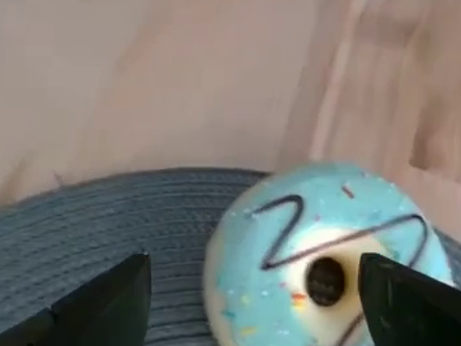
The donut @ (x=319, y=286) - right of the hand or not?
yes
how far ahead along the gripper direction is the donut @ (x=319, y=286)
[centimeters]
2.4 centimeters
